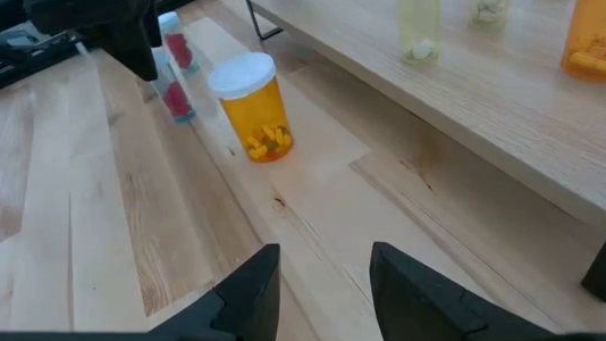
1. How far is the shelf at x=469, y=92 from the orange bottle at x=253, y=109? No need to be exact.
It comes to 13 cm.
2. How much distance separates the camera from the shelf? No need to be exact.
Depth: 20 cm.
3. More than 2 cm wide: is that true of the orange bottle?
yes
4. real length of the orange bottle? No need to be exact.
Roughly 8 cm at its longest.
